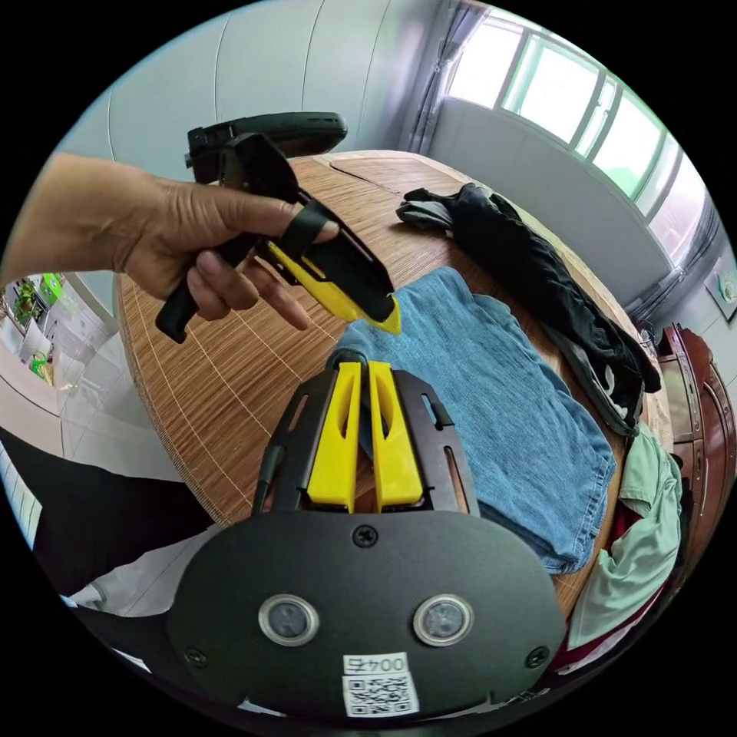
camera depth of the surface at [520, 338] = 13.5 inches.
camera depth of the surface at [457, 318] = 13.0 inches.
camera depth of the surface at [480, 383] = 11.5 inches.
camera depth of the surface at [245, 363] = 10.1 inches.
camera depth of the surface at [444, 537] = 1.7 inches.
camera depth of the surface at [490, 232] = 14.6 inches.
